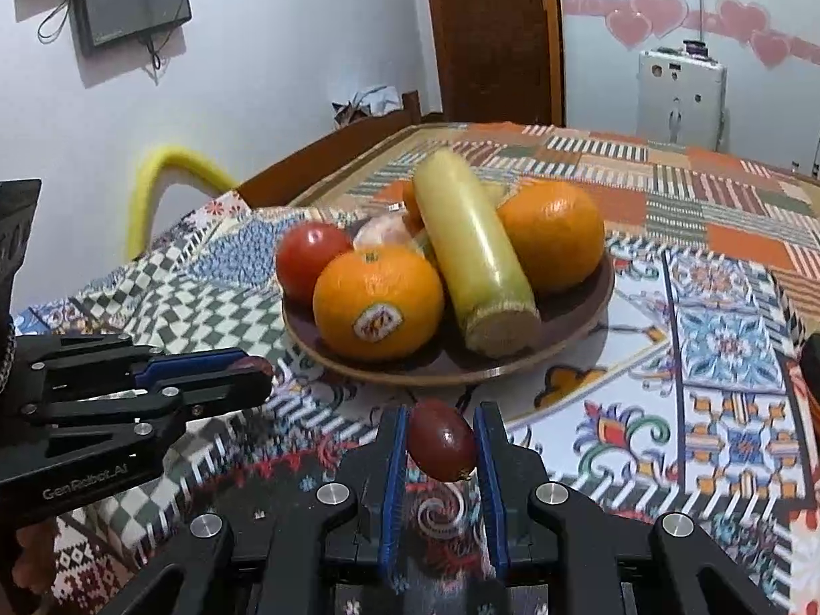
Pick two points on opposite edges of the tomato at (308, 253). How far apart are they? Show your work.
Real size ≈ 4.5 cm
Edges: (282, 288), (331, 224)
Size in the image = √((331 - 282)² + (288 - 224)²) = 81 px
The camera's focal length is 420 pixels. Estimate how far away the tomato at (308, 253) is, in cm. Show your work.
Distance = focal length × real size / size in the image = 420 × 4.5 / 81 = 23.3 cm
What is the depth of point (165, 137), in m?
1.07
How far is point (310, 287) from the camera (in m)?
0.22
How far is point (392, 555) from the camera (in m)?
0.07
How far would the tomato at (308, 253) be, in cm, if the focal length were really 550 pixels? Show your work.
Distance = focal length × real size / size in the image = 550 × 4.5 / 81 = 30.6 cm
